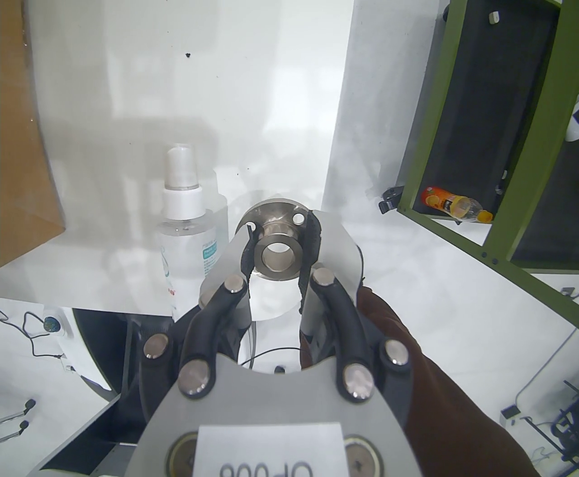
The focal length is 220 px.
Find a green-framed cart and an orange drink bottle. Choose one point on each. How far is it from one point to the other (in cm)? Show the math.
Green-framed cart: at (474, 134), depth ≈ 59.3 cm
Orange drink bottle: at (451, 206), depth ≈ 57.1 cm
Gap in the image plane ≈ 23.8 cm
Depth gap = 59.3 - 57.1 = 2.2 cm
Straight-line distance = sqrt(gap in the image plane^2 + depth gap^2) = sqrt(23.8^2 + 2.2^2) = 23.9 cm
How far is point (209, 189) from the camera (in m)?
0.16
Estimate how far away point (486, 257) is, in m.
0.40
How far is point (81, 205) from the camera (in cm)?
16.6
